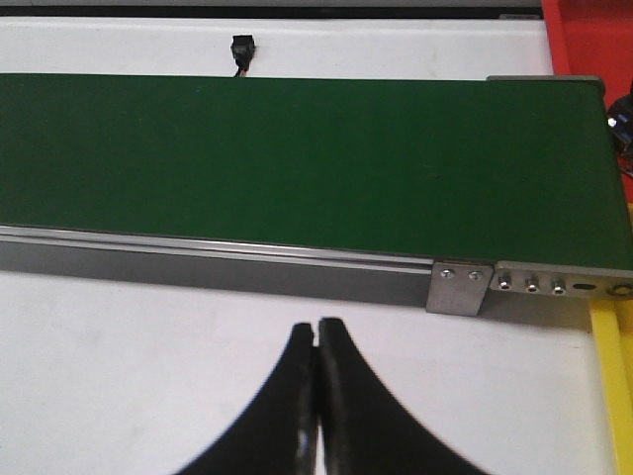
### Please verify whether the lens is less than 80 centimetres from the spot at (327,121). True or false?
True

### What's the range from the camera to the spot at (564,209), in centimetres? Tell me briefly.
The z-distance from the camera to the spot at (564,209) is 28.7 centimetres.

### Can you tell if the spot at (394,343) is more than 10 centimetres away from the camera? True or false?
True

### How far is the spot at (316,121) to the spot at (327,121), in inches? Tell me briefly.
The 3D distance between the spot at (316,121) and the spot at (327,121) comes to 0.3 inches.

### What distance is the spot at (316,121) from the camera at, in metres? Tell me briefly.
The distance from the camera to the spot at (316,121) is 0.349 metres.

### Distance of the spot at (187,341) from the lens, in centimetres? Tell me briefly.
The camera is separated from the spot at (187,341) by 34.5 centimetres.

